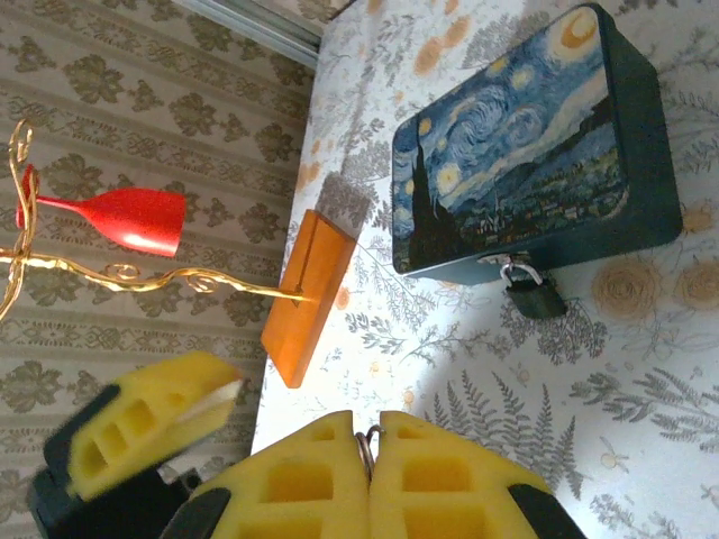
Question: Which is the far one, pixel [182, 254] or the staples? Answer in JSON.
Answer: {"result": null}

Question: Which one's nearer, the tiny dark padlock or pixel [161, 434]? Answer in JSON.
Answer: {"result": "pixel [161, 434]"}

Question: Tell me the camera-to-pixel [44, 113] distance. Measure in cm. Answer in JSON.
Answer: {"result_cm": 57.3}

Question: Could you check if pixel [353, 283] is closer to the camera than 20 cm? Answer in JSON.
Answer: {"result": false}

